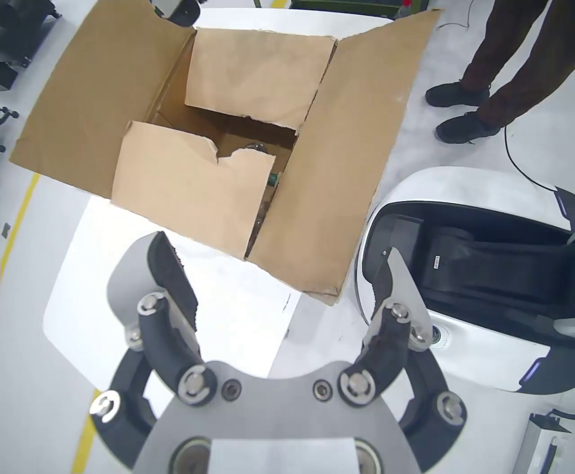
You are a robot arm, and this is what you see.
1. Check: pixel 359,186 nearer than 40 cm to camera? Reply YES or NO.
YES
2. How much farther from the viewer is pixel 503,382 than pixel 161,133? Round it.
19 cm
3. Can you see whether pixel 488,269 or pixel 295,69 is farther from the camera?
pixel 488,269
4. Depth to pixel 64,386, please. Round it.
124 cm
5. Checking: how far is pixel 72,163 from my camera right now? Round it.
27 cm
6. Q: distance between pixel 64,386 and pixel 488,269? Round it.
225 cm
